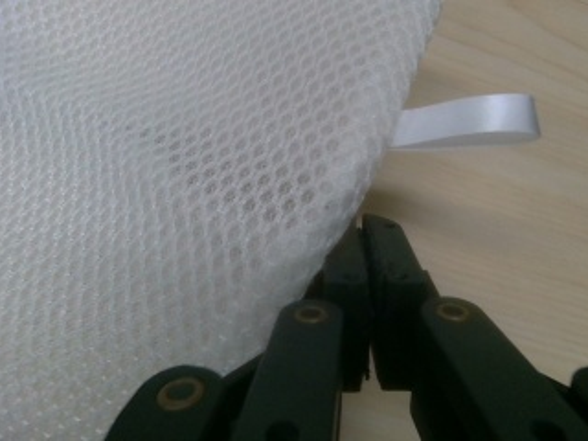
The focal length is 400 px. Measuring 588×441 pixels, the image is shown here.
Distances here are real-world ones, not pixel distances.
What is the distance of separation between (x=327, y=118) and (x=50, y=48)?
0.294ft

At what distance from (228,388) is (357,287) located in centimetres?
3.0

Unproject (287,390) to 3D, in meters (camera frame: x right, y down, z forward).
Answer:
(-0.001, 0.023, 0.054)

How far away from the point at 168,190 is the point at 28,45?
2.51 inches

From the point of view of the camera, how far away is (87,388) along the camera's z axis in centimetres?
9.6

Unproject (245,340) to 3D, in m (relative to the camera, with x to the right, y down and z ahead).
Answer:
(-0.011, 0.028, 0.095)

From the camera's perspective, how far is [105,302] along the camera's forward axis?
0.102 meters

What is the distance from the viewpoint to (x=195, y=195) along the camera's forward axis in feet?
0.358

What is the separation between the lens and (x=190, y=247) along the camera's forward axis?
102 mm

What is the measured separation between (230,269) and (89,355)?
0.128 ft

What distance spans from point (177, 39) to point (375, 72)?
0.069 metres

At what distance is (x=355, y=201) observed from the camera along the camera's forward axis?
99mm

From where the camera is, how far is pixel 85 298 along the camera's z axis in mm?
103

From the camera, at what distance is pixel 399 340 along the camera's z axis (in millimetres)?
78

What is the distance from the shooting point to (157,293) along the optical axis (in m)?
0.100

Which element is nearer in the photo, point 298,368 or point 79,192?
point 298,368

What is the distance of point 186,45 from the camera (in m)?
0.132

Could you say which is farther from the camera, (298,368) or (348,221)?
(348,221)

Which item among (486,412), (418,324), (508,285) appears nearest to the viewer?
(486,412)

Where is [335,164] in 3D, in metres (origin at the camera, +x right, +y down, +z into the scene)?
(0.010, -0.014, 0.097)

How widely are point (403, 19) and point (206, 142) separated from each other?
6.4 cm

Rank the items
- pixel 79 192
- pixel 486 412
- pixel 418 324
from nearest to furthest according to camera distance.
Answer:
pixel 486 412
pixel 418 324
pixel 79 192

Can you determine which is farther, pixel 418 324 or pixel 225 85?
pixel 225 85
